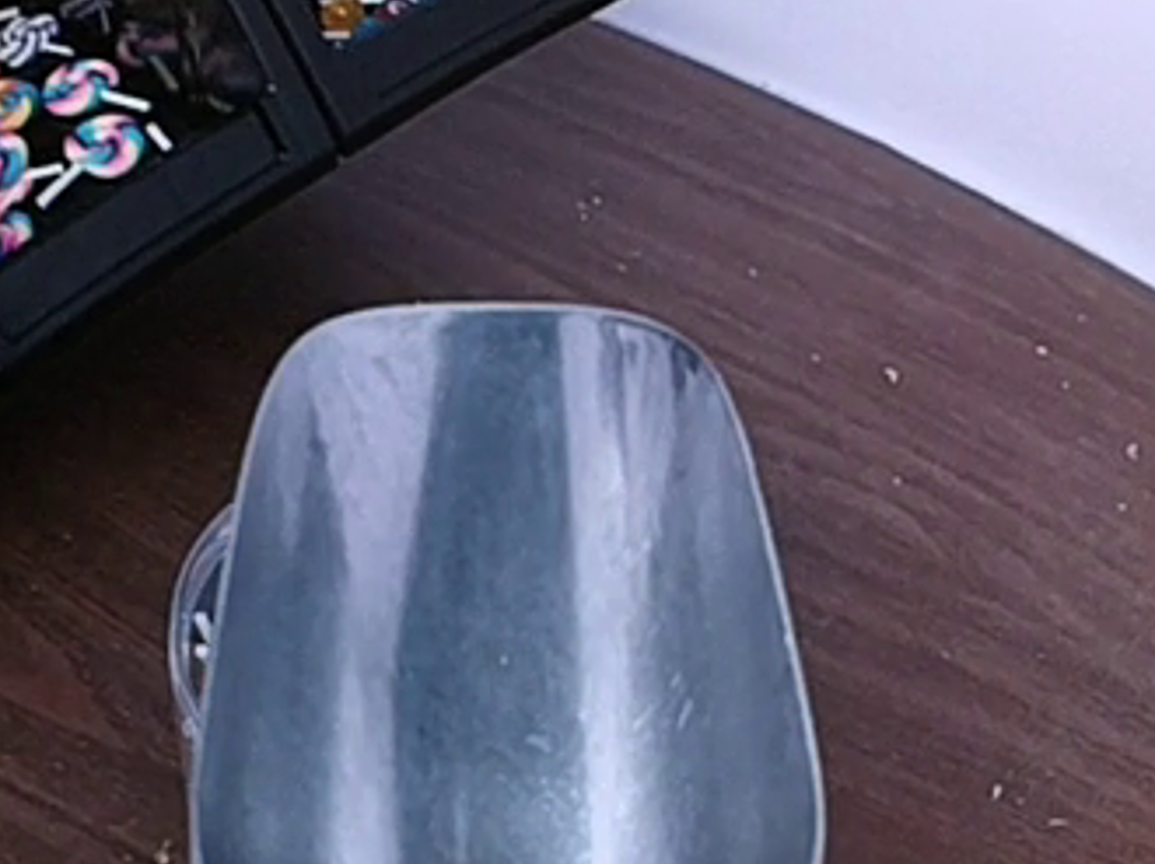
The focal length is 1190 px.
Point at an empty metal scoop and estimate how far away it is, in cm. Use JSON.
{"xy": [498, 673], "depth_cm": 13.7}
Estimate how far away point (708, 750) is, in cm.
12.5
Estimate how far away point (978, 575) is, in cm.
38.7
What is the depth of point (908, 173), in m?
0.530
